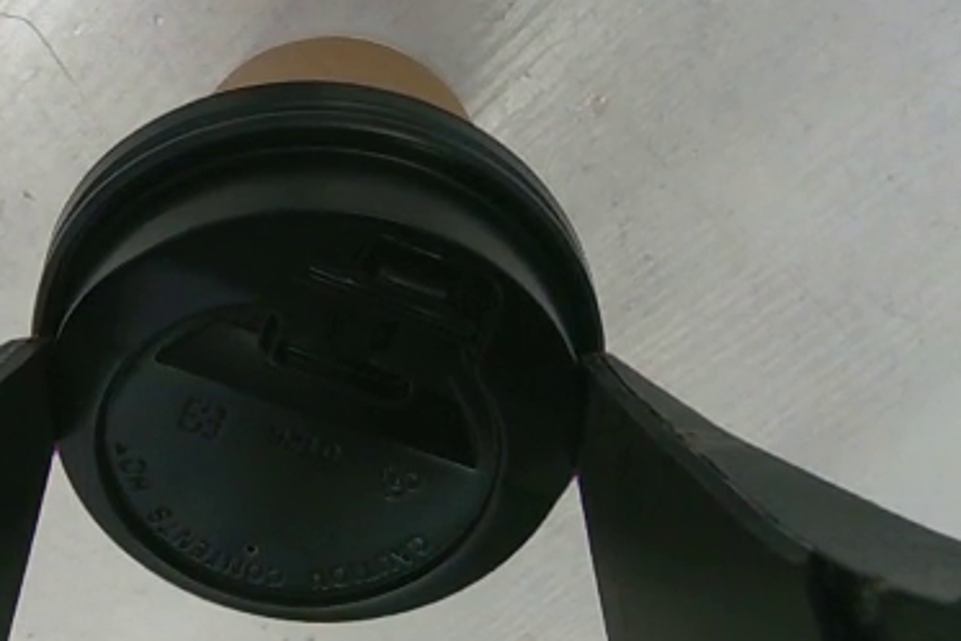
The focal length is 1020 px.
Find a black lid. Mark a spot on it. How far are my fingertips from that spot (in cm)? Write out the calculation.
Where the fingertips would meet: pixel (311, 370), depth ~ 14.9 cm
Black lid: pixel (318, 305), depth ~ 13.4 cm
Ahead = object depth - fingertip depth = 13.4 - 14.9 = -1.5 cm
Right of the fingertips ~ 0.1 cm
Down from the fingertips ~ -1.0 cm
Total distance = sqrt(ahead**2 + right**2 + down**2) = sqrt((-1.5)**2 + 0.1**2 + (-1.0)**2) = 1.8 cm
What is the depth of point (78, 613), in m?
0.304
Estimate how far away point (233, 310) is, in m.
0.135
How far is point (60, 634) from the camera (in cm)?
30.8
